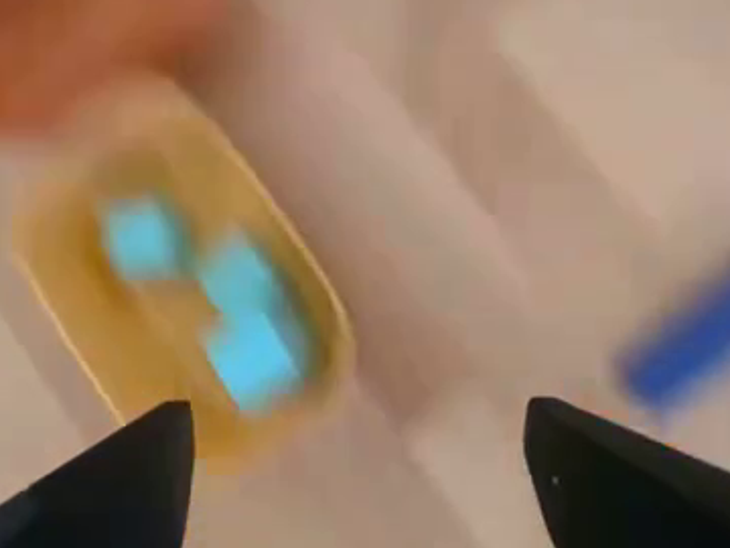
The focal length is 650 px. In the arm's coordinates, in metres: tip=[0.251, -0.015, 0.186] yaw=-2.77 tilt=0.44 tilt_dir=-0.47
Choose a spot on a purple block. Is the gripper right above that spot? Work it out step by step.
Purple block: pixel (714, 327)
Going straight down, the gripper lands at: (446, 349)
Gap right in the picture ~ 0.091 m
Gap up in the picture ~ 0.011 m
Picture right, in the arm's axes = (cos(yaw), sin(yaw)) = (cos(-2.77), sin(-2.77)) = (-0.932, -0.363)
Picture up, in the arm's axes = (-sin(yaw), cos(yaw)) = (0.363, -0.932)
Move = gap right * picture right + gap up * picture up = 0.091 * (-0.932, -0.363) + 0.011 * (0.363, -0.932) = (-0.081, -0.043) m
Target = tip + move = (0.251, -0.015) + (-0.081, -0.043) = (0.170, -0.058) m
Distance to move = sqrt((-0.081)**2 + (-0.043)**2) = 0.092 m
Lined up (within 0.02 m)? 0.092 >= 0.02, so no
